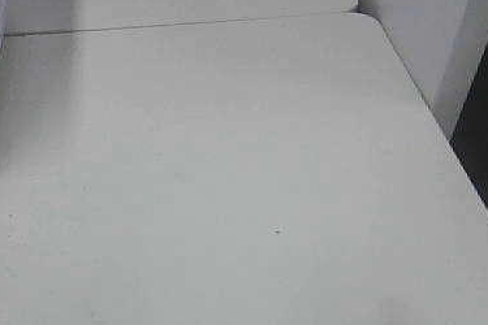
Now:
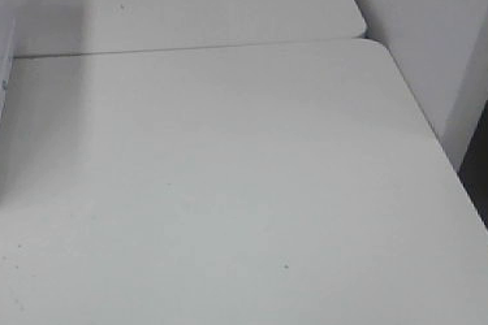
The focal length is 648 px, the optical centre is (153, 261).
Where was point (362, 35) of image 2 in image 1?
[354, 9]
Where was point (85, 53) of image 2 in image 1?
[75, 31]
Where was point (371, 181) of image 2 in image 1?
[362, 149]
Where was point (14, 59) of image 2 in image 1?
[5, 36]
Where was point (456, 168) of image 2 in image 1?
[448, 137]
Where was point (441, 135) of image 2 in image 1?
[433, 105]
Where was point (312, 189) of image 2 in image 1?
[304, 158]
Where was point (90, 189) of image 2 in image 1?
[81, 161]
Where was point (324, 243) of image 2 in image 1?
[315, 210]
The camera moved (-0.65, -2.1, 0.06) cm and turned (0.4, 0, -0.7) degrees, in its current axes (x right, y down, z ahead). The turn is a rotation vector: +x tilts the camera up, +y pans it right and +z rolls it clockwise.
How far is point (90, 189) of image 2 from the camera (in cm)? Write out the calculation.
Same point in image 1: (81, 161)
Lens distortion: small
Corrected for the turn = (81, 161) rotated by (-0.4, 0, 0.7) degrees = (82, 165)
Shift in y = 165 − 189 = -24 px
Pixels from centre = 165 − 261 = -96 px
Depth = (focal length × move down − pixels from centre × move ahead) / shift = (648 × (-2.1) − (-96) × 0.06) / (-24) = (-1360.8 − (-5.76)) / (-24) = -1355.04 / (-24) = 56.5 cm
